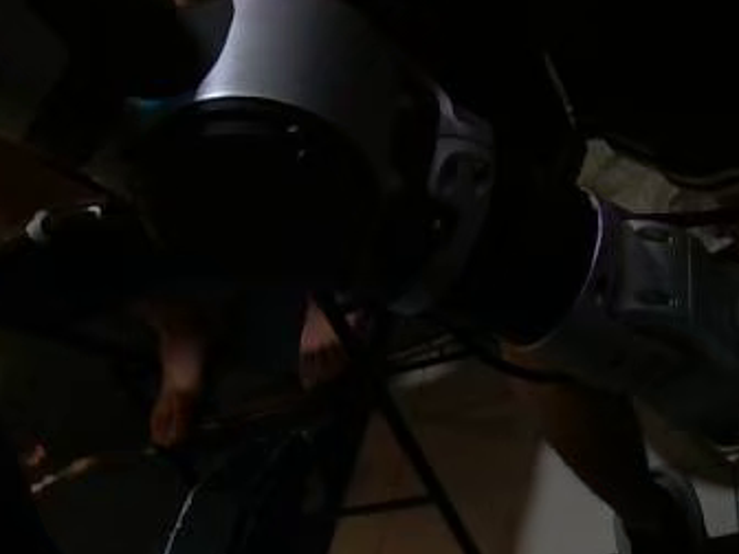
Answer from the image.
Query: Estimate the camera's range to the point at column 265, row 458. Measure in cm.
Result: 9.5 centimetres.
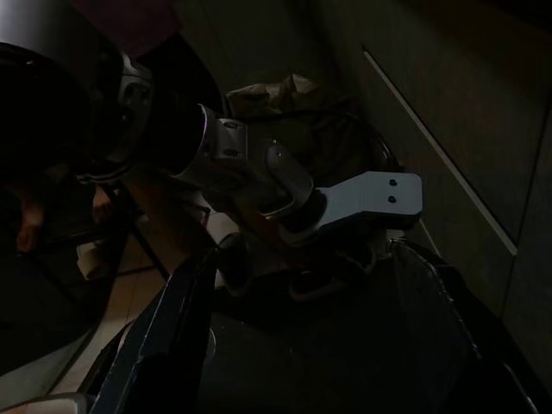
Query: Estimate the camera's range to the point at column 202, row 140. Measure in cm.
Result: 24.8 centimetres.
